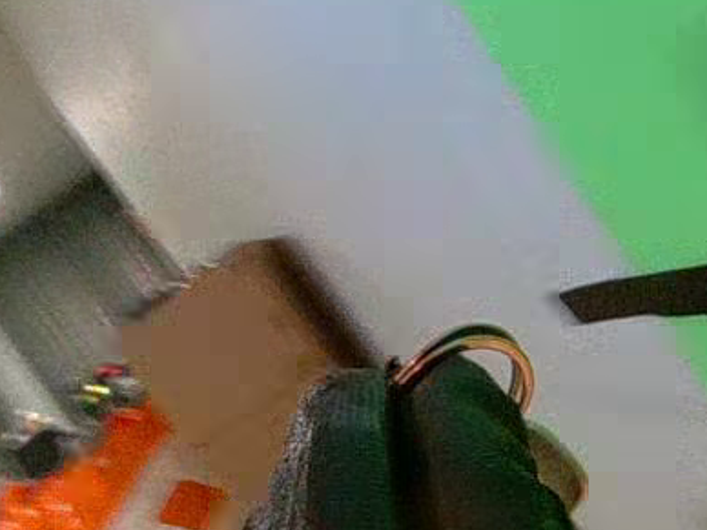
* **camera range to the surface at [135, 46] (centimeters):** 83
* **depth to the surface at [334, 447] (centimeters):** 7
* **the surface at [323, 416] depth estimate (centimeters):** 8
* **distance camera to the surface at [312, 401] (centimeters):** 8
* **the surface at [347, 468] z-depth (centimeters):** 7
